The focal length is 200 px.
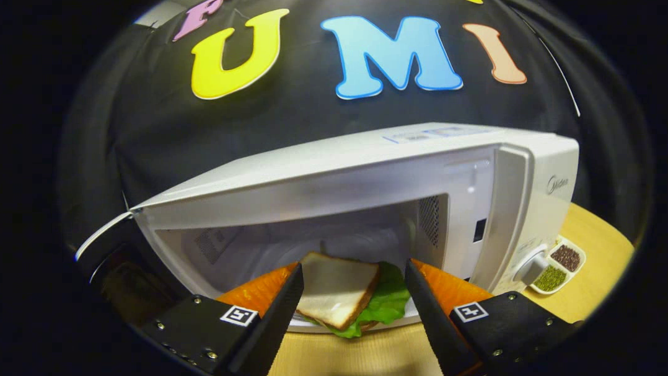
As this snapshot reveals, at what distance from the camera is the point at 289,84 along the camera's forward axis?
16.25 inches

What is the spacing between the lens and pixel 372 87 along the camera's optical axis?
0.407m

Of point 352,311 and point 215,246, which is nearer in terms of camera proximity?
point 352,311

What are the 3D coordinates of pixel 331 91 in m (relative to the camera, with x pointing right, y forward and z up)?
(-0.011, 0.415, 0.253)

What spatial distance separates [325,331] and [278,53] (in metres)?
0.621

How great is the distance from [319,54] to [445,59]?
1.103ft

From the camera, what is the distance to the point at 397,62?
1.266ft

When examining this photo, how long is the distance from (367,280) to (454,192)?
0.154 meters

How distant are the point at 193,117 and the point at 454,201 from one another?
2.060 ft

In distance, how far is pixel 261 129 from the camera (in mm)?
443

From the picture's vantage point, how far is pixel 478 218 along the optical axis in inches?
4.80

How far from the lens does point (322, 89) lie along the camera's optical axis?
1.359 feet

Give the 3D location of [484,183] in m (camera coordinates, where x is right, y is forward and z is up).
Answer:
(0.104, 0.110, 0.003)

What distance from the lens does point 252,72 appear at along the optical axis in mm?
395

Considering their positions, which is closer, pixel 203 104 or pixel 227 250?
pixel 227 250

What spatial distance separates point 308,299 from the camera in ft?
0.618

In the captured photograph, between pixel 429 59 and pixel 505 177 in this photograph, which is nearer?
pixel 505 177

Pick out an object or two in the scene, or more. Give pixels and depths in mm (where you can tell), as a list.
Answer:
- microwave (386, 166)
- sandwich (346, 295): 186 mm
